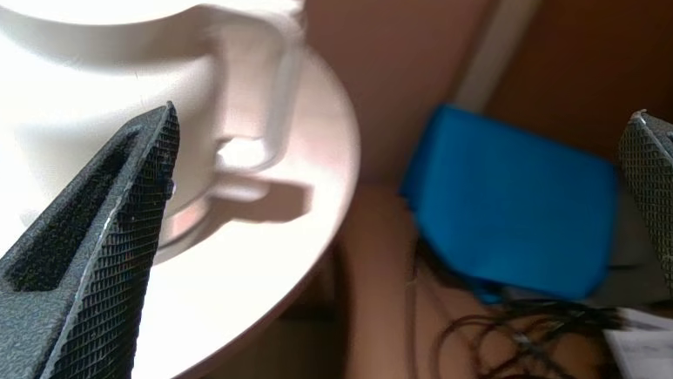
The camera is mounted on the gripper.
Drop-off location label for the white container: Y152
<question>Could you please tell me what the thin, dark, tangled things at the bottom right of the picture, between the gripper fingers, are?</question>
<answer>Black cables</answer>
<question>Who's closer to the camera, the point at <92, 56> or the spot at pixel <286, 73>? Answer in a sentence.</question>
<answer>When the point at <92, 56> and the spot at pixel <286, 73> are compared by distance to the camera, the closer is the point at <92, 56>.</answer>
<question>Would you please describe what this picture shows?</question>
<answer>A blurry view between two dark, textured gripper fingers shows a white container with a handle on a round white surface, with a blue object and tangled black cables beyond it.</answer>
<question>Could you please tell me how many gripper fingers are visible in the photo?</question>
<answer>There are two gripper fingers visible.</answer>
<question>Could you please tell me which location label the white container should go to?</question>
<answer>Y152</answer>
